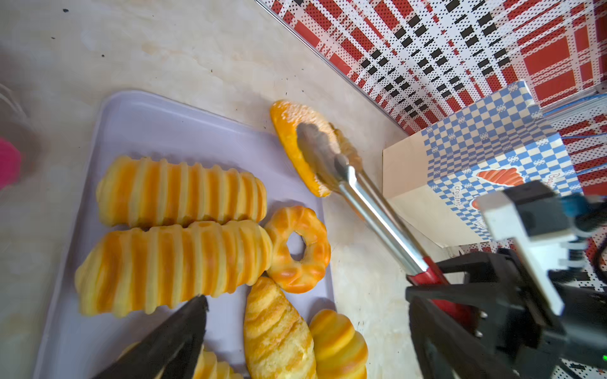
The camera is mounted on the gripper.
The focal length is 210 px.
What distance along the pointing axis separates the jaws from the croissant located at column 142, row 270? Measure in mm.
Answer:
Roughly 49 mm
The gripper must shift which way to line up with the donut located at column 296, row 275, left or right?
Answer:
Left
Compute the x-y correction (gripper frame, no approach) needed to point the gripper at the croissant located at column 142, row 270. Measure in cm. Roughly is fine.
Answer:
12 cm left, 3 cm down
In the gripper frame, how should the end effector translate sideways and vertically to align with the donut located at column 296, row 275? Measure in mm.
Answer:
12 mm left, 116 mm down
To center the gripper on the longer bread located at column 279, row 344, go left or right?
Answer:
Left
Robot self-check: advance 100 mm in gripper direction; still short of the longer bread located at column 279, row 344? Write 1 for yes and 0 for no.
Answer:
0
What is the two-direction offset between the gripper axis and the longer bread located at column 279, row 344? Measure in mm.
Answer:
26 mm left, 130 mm down
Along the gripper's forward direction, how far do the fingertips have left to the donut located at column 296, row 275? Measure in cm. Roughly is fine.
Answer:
Roughly 12 cm
